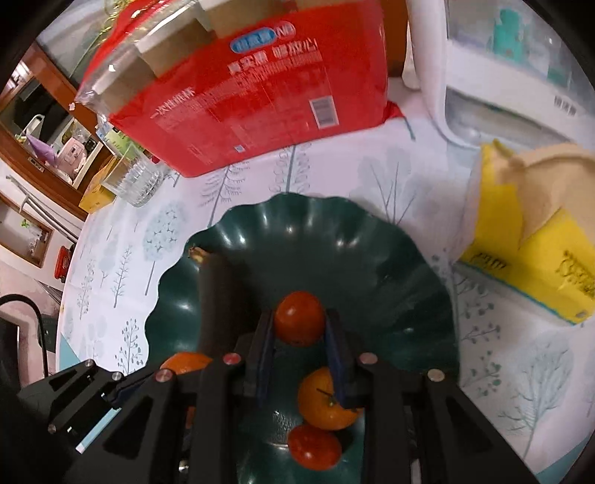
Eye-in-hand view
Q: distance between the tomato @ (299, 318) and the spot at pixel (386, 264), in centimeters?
6.8 centimeters
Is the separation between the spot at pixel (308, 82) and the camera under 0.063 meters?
Nope
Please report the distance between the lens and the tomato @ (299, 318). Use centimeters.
10.9 centimeters
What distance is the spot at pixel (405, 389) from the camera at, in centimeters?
6.3 centimeters
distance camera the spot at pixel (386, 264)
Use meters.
0.138 meters
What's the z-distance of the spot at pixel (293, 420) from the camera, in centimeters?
12.8 centimeters
